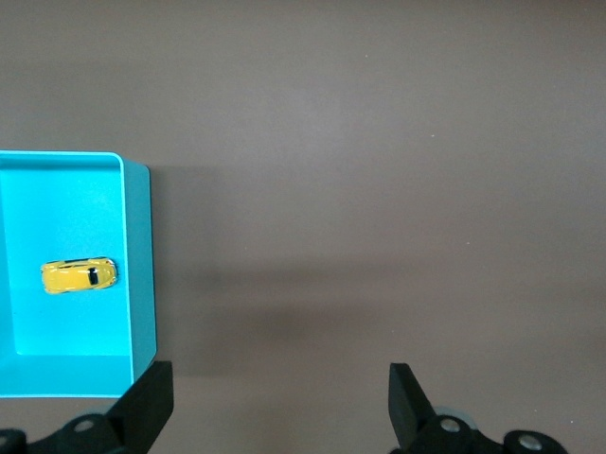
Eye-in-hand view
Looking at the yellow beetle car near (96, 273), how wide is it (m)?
Just about 0.046m.
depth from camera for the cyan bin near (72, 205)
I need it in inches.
The cyan bin near (72, 205) sits about 21.7in away.
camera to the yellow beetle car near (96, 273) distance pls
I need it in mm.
Around 533mm.
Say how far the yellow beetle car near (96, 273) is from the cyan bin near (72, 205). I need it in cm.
Approximately 11.3cm.
